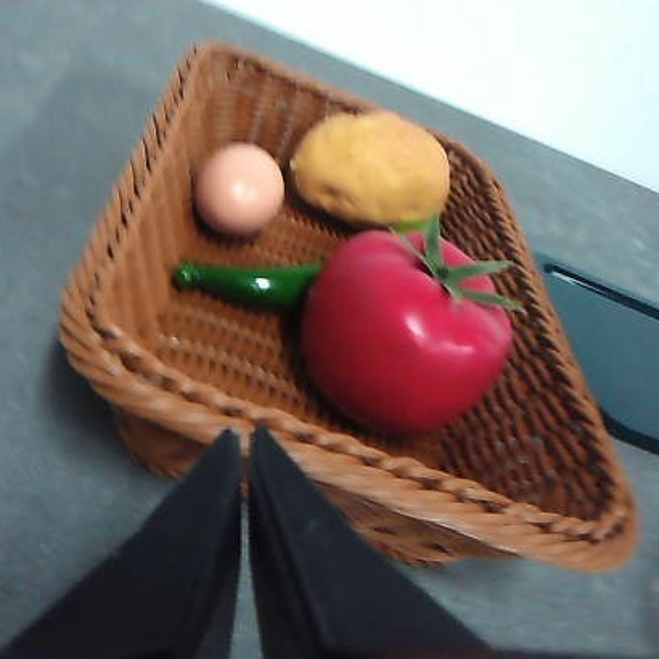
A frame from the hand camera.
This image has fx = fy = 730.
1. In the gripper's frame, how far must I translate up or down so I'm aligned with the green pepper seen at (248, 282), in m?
down: 0.043
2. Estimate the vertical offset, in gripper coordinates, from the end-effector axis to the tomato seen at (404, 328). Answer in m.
down: 0.035
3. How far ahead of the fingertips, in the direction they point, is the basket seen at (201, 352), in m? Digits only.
0.160
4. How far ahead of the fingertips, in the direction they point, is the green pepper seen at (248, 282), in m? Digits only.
0.189
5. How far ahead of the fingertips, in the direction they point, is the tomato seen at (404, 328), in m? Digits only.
0.125
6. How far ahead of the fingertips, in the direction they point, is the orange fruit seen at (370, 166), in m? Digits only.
0.269
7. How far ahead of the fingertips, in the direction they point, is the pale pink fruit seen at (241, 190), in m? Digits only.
0.227
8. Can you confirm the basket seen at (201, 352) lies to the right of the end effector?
No.
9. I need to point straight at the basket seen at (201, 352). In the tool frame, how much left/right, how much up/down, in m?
left: 0.019, then down: 0.062
